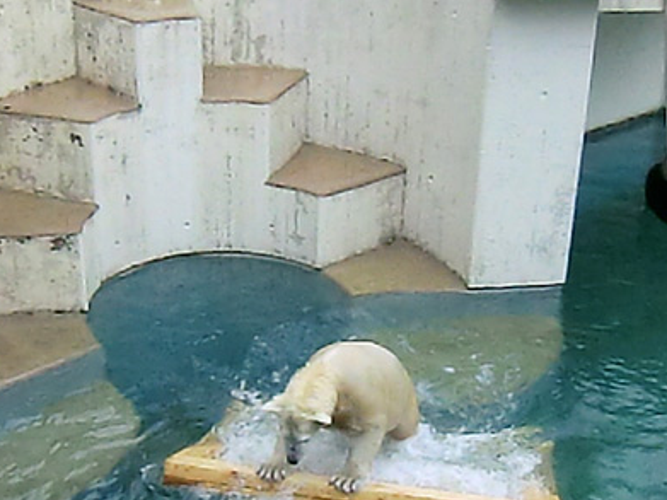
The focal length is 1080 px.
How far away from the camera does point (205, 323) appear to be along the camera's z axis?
5.22 meters

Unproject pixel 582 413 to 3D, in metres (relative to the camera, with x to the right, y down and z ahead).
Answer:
(1.04, 0.69, 4.63)

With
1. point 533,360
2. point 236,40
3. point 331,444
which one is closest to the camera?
point 331,444

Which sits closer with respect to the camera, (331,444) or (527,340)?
(331,444)

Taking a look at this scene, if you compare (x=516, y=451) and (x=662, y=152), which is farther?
(x=662, y=152)

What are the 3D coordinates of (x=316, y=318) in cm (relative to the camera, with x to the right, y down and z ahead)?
(-9, 33, 529)

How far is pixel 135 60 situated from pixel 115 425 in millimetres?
1945

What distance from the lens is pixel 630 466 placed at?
170 inches

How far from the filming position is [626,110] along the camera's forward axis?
27.1ft

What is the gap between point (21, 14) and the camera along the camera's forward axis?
5.48 metres

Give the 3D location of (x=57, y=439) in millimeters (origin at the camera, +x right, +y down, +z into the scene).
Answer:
(-1105, 755, 4298)

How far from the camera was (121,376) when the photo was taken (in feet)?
15.6

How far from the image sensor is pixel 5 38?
17.8 ft

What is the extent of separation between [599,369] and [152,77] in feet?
8.50

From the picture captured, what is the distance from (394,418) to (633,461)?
1.01 metres

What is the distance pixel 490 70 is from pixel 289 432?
220 centimetres

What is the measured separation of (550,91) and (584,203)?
1.74 meters

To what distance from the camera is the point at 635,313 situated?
17.9 feet

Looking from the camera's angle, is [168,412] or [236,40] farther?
[236,40]

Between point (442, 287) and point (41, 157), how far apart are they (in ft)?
7.02

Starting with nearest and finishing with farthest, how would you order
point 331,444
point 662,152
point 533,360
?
point 331,444 < point 533,360 < point 662,152

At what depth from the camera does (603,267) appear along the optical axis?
592cm

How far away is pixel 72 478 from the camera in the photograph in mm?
4096
